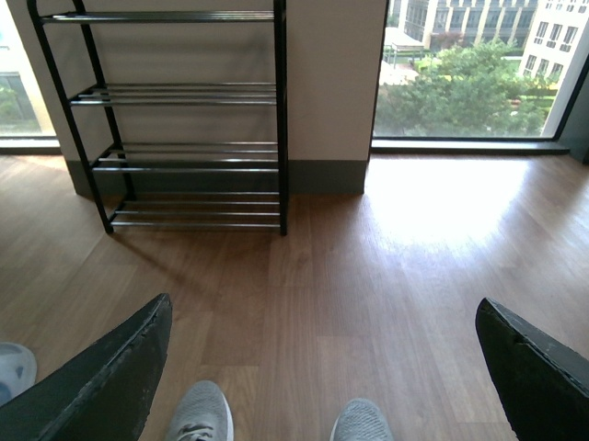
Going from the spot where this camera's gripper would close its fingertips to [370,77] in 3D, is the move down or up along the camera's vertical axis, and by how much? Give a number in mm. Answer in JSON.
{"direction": "up", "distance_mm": 428}

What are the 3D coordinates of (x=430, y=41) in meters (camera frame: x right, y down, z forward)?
(0.517, -0.700, 1.387)

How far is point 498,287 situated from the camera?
82.6 cm

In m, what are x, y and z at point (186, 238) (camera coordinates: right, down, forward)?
(-0.292, 0.036, 0.988)

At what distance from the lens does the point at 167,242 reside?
38.23 inches

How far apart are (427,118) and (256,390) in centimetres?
133.8

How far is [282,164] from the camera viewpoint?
36.82 inches

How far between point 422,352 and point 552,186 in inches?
36.97

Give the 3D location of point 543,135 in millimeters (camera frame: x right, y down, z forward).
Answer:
(1076, -388, 1570)

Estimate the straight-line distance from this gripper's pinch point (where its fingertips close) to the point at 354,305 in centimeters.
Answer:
70.7

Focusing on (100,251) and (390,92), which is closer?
(100,251)

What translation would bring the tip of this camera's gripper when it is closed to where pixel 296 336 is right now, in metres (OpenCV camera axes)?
(-0.004, 0.196, 0.614)

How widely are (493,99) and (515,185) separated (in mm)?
464

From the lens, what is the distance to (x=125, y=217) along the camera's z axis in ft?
3.540

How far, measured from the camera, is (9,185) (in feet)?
4.129

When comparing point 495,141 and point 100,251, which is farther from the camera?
point 495,141

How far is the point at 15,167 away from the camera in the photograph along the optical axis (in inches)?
54.46

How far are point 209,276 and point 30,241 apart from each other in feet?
1.741

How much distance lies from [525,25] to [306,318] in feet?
4.599

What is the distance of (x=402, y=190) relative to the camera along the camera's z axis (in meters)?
1.221

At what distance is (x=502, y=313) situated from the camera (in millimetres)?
89

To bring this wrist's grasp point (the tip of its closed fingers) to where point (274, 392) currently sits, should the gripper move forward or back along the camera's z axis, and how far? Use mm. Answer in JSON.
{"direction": "forward", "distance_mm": 517}

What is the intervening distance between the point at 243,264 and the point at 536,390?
842 millimetres

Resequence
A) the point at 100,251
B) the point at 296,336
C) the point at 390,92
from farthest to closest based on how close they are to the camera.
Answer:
1. the point at 390,92
2. the point at 100,251
3. the point at 296,336

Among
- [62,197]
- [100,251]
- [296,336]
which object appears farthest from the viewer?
[62,197]

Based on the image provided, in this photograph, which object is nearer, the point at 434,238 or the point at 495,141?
the point at 434,238

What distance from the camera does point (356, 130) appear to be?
1.093 m
